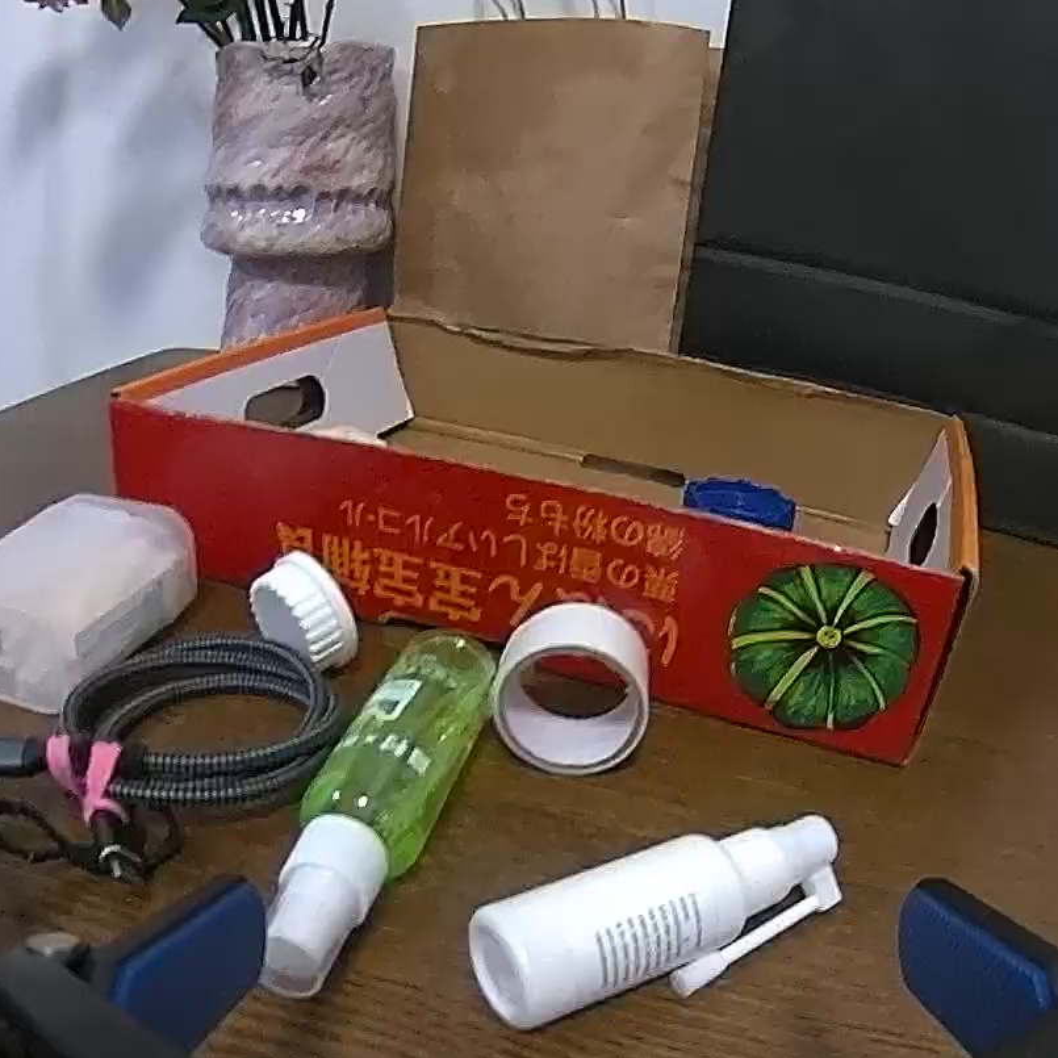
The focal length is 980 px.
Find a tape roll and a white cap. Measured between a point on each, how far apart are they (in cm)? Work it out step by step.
Tape roll: pixel (572, 691), depth ≈ 31.9 cm
White cap: pixel (305, 603), depth ≈ 29.7 cm
Gap in the image plane ≈ 8.8 cm
Depth gap = 31.9 - 29.7 = 2.2 cm
Distance = √(gap in the image plane² + depth gap²) = √(8.8² + 2.2²) = 9.1 cm
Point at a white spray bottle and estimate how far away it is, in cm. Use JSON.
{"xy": [649, 921], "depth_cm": 20.4}
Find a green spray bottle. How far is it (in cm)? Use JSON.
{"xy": [394, 744], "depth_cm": 24.0}
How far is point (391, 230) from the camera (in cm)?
62.0
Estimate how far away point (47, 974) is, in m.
0.077
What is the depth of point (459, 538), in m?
0.320
